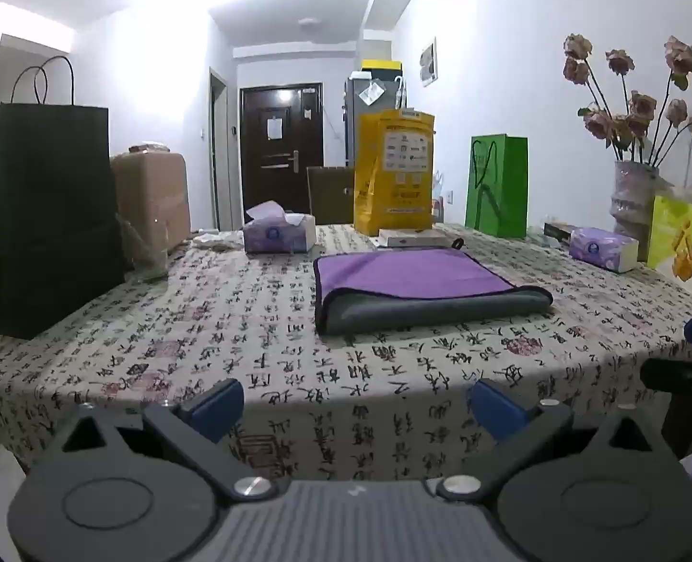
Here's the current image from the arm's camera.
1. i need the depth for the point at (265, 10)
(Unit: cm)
298cm
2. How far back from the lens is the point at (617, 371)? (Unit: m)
0.29m
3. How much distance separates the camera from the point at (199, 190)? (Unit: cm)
320cm
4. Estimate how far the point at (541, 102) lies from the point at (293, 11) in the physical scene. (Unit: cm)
325cm
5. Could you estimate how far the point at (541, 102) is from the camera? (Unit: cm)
112cm
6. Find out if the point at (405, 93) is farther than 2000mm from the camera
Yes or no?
Yes
